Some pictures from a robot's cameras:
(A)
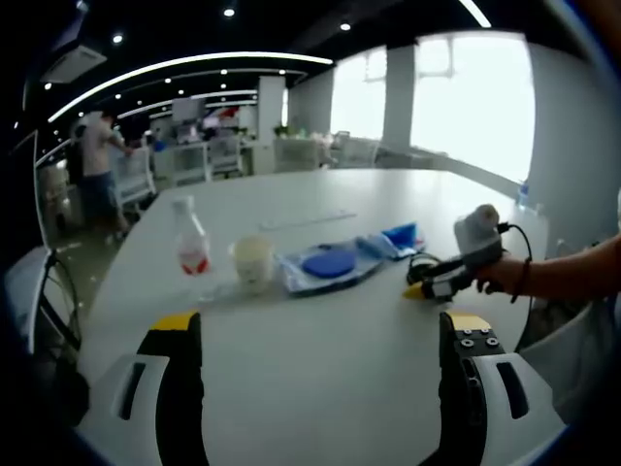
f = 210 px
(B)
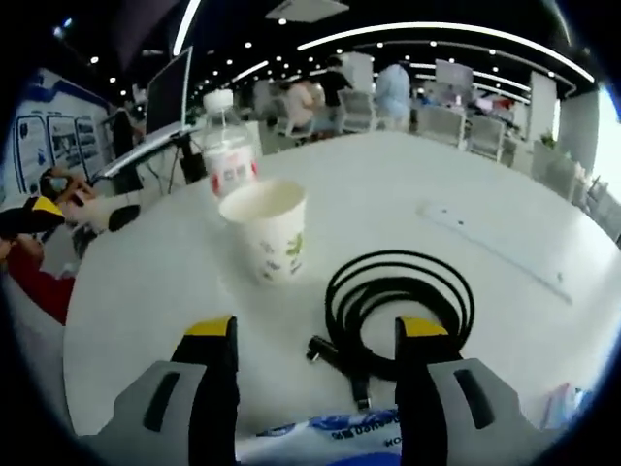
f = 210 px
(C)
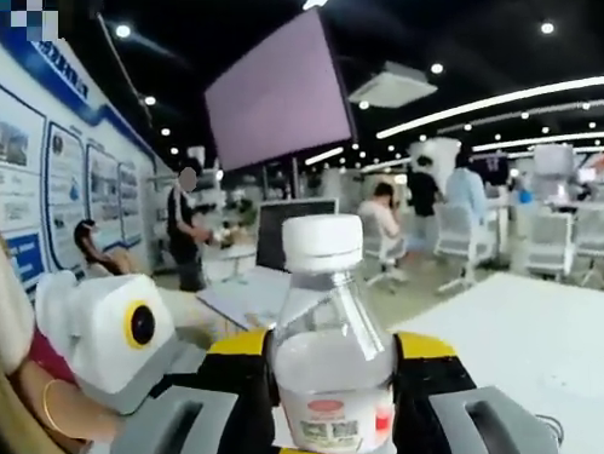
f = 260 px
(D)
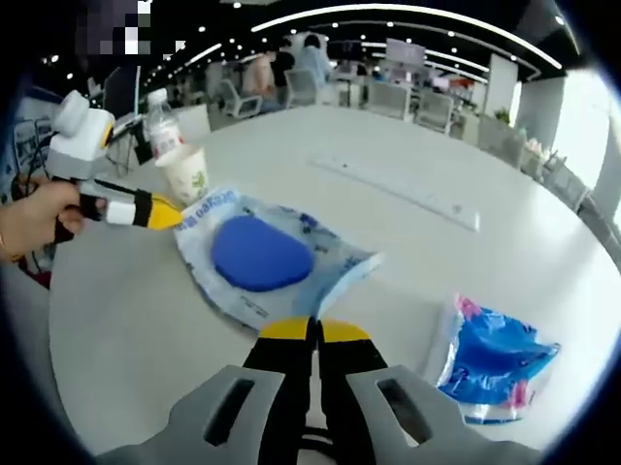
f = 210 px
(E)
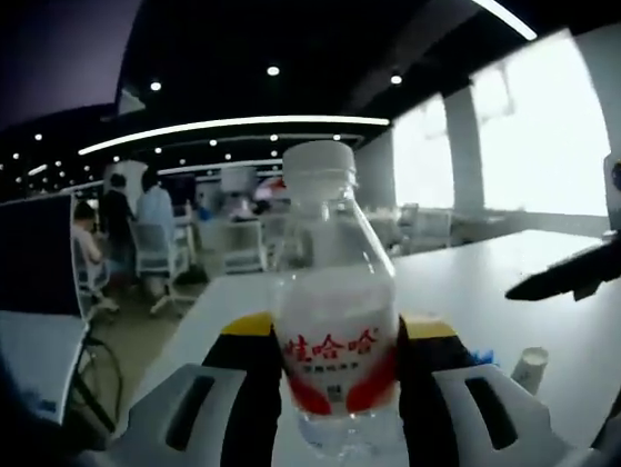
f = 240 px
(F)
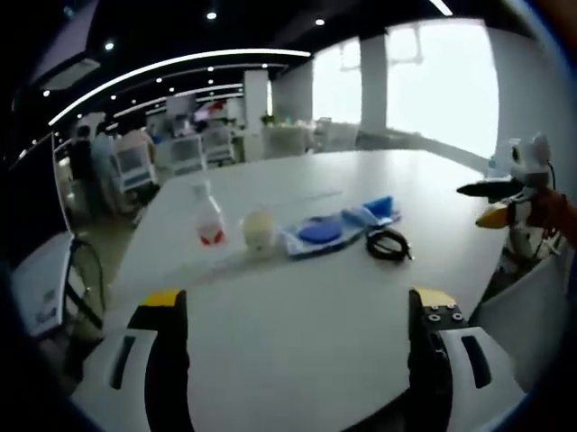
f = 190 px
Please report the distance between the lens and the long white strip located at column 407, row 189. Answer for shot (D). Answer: Estimated at 0.3 m.
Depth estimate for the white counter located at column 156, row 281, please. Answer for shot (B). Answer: About 0.2 m from the camera.
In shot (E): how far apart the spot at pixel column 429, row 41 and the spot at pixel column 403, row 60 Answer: It comes to 0.5 m.
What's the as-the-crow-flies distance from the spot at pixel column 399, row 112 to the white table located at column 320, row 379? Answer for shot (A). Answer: Approximately 3.2 m.
